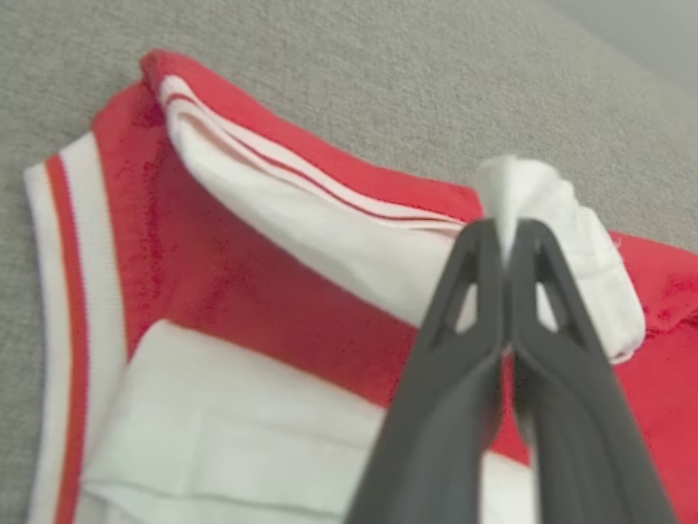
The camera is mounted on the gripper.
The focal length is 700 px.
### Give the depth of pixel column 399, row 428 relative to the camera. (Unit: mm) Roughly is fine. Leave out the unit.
73

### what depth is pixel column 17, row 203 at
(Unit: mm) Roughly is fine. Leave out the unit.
178

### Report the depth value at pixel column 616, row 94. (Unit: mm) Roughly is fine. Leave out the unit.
377

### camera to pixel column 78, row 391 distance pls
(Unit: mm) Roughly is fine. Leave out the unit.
165

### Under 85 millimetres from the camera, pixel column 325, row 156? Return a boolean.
False

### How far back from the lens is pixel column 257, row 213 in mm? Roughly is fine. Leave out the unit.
168

